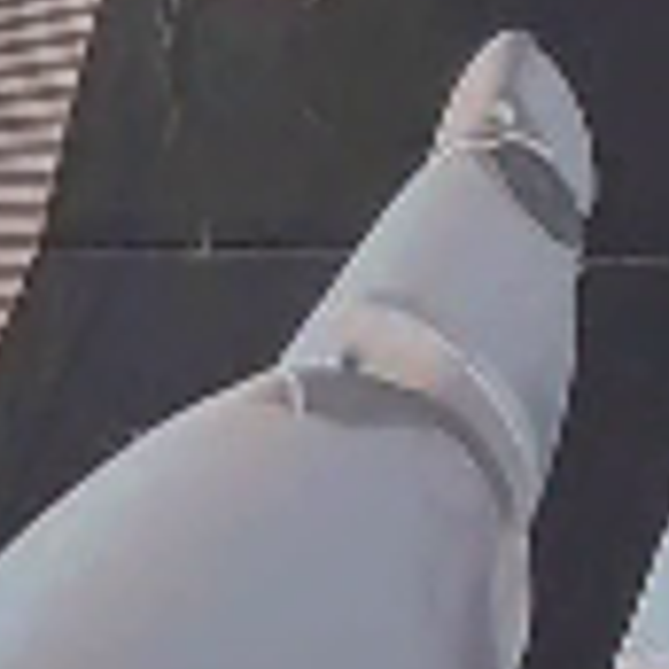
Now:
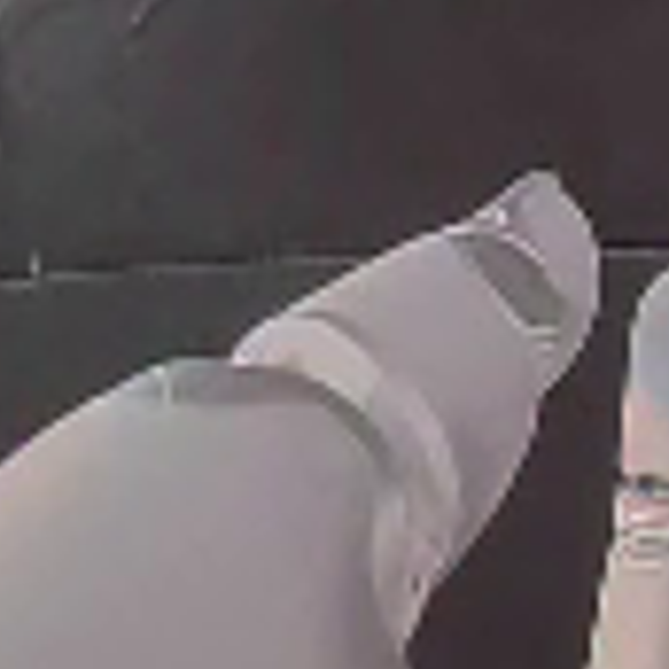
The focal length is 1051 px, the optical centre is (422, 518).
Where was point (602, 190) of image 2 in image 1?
out of view
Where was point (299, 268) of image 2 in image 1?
hidden
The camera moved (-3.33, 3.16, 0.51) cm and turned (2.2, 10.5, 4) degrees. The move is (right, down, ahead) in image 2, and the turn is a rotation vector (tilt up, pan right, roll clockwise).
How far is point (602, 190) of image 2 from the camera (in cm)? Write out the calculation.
In image 1: out of view, so can't triangulate
Depth ≈ 77.5 cm
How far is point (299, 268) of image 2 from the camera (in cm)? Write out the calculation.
In image 1: hidden, so can't triangulate
Depth ≈ 85.3 cm
